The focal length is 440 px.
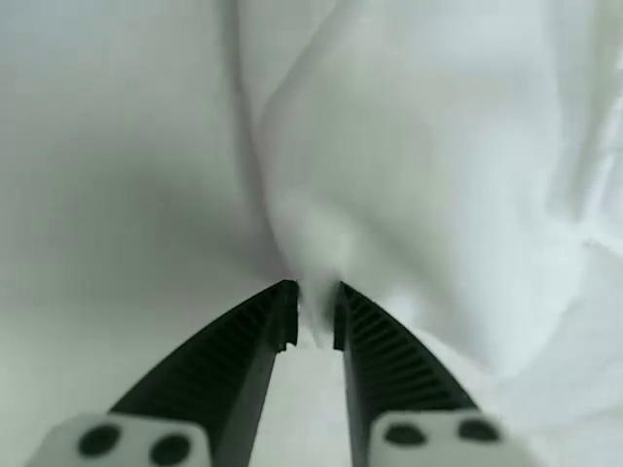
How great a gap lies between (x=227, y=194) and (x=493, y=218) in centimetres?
7.4

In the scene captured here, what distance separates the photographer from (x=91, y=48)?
0.109m

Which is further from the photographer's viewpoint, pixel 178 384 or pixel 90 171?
pixel 90 171

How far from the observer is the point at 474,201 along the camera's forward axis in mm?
123

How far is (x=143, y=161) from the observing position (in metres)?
0.117

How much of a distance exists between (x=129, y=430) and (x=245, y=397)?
0.025 meters

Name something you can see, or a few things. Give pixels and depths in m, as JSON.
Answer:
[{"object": "white shirt", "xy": [408, 176], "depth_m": 0.121}]

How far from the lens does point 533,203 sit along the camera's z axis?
0.402ft

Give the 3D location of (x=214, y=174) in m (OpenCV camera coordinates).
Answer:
(-0.028, -0.016, 0.118)

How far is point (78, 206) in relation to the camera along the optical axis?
119 mm

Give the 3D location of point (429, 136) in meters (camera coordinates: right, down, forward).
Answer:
(0.029, -0.026, 0.118)

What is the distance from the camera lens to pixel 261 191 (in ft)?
0.391

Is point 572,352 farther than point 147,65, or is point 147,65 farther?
point 572,352

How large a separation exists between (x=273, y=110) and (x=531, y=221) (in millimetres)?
78

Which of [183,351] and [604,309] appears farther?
[604,309]

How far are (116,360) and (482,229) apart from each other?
0.114 metres

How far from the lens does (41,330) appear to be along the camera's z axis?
128 millimetres

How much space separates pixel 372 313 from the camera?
0.115 meters
